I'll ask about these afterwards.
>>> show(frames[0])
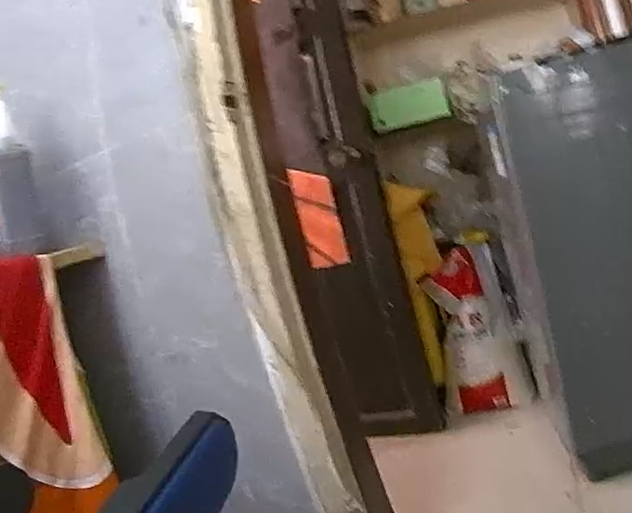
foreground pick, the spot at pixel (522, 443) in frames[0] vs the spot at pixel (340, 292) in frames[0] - the spot at pixel (522, 443) in frames[0]
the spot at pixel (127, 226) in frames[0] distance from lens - 78cm
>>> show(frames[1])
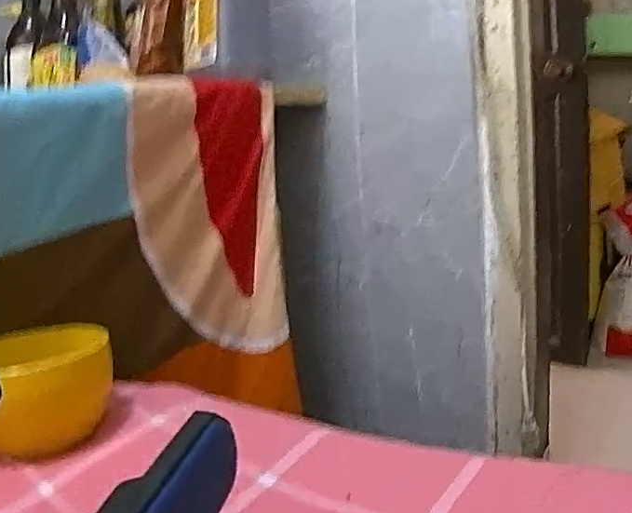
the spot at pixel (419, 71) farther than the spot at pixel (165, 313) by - 11cm
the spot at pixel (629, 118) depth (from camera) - 138cm
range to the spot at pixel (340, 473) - 32cm
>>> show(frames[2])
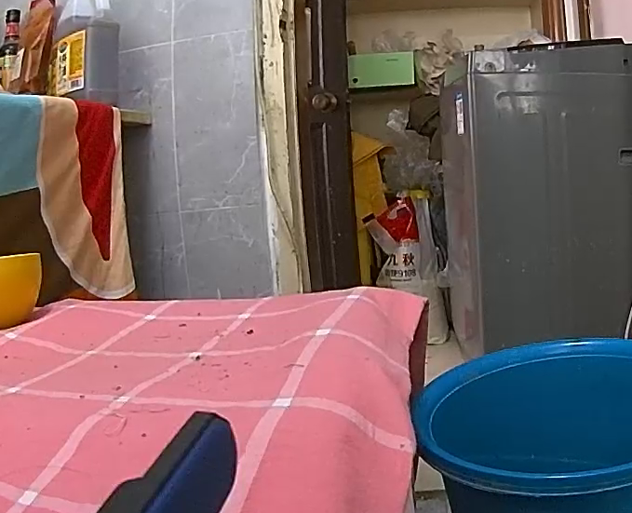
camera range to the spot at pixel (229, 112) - 95cm
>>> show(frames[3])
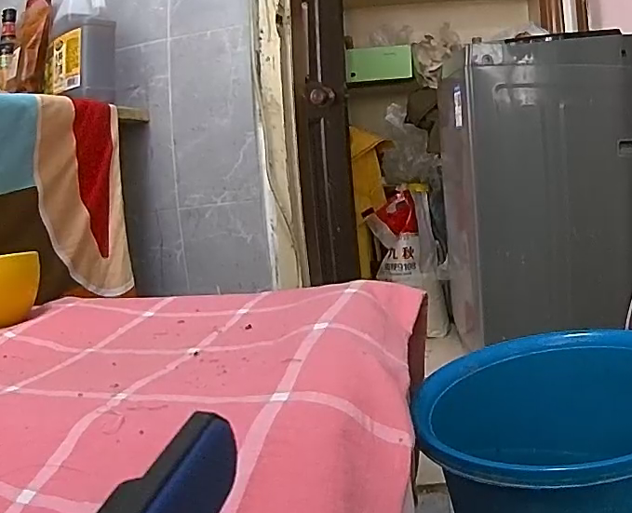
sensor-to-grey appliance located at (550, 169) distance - 122cm
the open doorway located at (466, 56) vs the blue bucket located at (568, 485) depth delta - 89cm
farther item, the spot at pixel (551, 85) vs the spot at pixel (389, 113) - the spot at pixel (389, 113)
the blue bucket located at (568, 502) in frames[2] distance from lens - 32cm
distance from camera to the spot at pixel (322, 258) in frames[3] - 181cm
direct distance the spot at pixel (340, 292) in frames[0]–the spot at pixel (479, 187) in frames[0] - 48cm
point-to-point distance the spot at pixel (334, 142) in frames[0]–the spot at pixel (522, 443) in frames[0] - 93cm
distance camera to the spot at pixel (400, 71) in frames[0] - 192cm
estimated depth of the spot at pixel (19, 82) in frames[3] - 84cm
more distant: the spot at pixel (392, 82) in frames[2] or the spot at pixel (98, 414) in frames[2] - the spot at pixel (392, 82) in frames[2]
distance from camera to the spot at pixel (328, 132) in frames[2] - 174cm
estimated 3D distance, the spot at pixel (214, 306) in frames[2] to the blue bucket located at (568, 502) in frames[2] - 38cm
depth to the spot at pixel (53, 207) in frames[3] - 72cm
